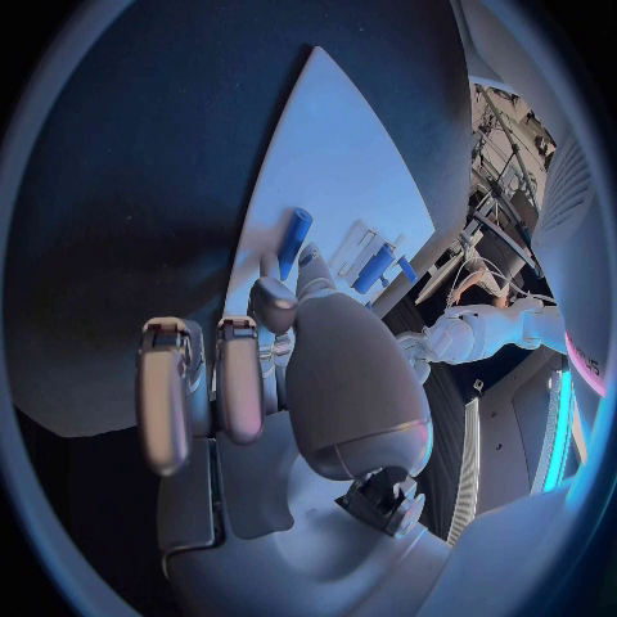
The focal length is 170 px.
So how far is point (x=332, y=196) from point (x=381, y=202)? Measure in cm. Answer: 7.1 centimetres
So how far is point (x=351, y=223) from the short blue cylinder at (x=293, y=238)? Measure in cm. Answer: 7.4 centimetres
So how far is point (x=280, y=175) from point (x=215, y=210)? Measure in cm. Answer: 4.3 centimetres
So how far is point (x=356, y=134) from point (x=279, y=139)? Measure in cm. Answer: 5.7 centimetres
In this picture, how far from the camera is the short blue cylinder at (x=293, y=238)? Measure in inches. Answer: 4.7 inches
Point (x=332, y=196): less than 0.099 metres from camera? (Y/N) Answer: N
